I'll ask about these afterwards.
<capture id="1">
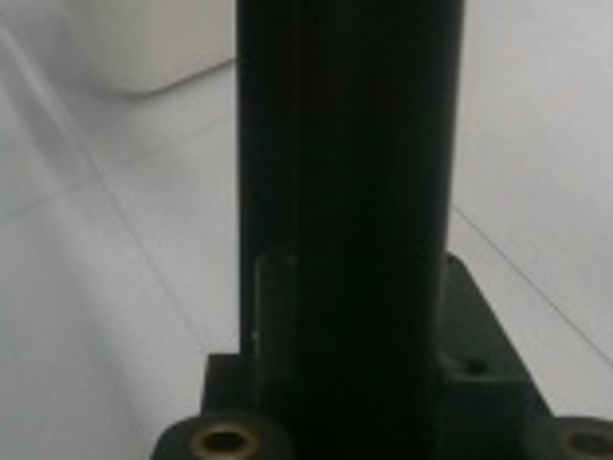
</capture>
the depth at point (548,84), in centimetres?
I'd say 30.9 centimetres.
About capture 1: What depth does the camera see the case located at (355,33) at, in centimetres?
The depth is 6.4 centimetres.
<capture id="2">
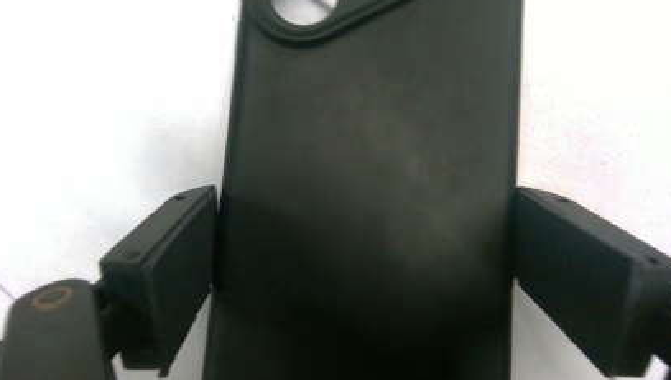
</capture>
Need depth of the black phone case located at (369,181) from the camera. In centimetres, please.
About 8.6 centimetres from the camera.
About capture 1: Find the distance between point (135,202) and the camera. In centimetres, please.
Point (135,202) sits about 29.2 centimetres away.
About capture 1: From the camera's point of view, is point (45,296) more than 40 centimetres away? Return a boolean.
false
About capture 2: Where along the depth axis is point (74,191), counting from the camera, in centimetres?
Its depth is about 10.0 centimetres.
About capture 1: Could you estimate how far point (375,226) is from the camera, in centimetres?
6.8 centimetres or so.
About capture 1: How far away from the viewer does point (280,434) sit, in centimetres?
The depth is 7.6 centimetres.
